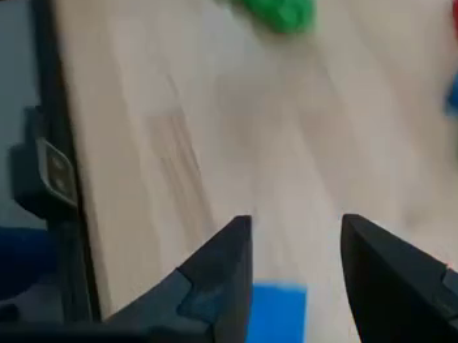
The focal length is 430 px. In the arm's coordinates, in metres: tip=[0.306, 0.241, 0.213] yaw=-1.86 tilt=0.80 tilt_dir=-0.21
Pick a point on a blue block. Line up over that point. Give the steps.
Blue block: at (273, 333)
Going straight down, the gripper lands at: (302, 313)
Offset right in the picture ≈ -0.019 m
Offset up in the picture ≈ -0.012 m
Picture right, in the arm's axes = (cos(yaw), sin(yaw)) = (cos(-1.86), sin(-1.86)) = (-0.285, -0.958)
Picture up, in the arm's axes = (-sin(yaw), cos(yaw)) = (0.958, -0.285)
Move = offset right · picture right + offset up · picture up = -0.019 · (-0.285, -0.958) + (-0.012) · (0.958, -0.285) = (-0.006, 0.022) m
Target = tip + move = (0.306, 0.241) + (-0.006, 0.022) = (0.300, 0.263) m
Length of the move = √((-0.006)² + 0.022²) = 0.023 m
Lined up to begin with (within 0.02 m)? 0.023 ≥ 0.02, so no
